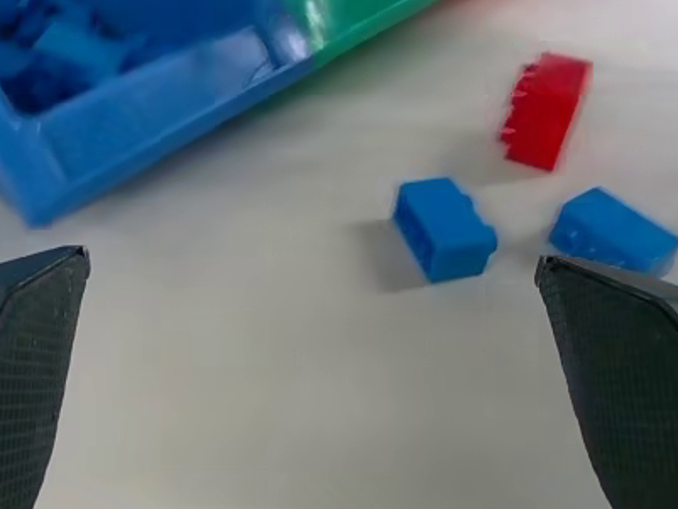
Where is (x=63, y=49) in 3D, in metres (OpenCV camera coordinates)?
(-0.111, -0.083, 0.256)

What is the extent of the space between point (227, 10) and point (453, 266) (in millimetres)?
129

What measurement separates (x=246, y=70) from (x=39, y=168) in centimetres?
8.2

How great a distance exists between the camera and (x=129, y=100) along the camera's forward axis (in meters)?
0.199

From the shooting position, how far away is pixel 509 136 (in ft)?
0.849

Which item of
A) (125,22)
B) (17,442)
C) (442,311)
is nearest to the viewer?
(17,442)

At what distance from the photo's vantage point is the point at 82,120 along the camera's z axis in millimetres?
189

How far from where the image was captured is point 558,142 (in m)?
0.253

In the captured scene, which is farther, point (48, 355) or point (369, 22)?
point (369, 22)

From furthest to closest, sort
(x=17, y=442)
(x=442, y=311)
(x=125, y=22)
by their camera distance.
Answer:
(x=125, y=22) > (x=442, y=311) > (x=17, y=442)

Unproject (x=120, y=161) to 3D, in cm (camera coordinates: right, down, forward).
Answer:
(-6.6, -2.8, 19.4)

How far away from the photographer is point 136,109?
0.658 feet

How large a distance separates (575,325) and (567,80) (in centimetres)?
18.2

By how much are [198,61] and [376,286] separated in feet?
0.311

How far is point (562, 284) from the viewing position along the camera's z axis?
0.100m

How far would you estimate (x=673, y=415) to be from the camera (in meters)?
0.075

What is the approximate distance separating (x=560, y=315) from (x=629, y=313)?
18 mm

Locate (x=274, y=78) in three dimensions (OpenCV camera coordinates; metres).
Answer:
(-0.023, -0.063, 0.236)

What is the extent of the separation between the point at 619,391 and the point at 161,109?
164 millimetres

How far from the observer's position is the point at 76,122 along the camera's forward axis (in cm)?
18.8

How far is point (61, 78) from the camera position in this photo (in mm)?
250

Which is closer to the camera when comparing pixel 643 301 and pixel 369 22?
pixel 643 301
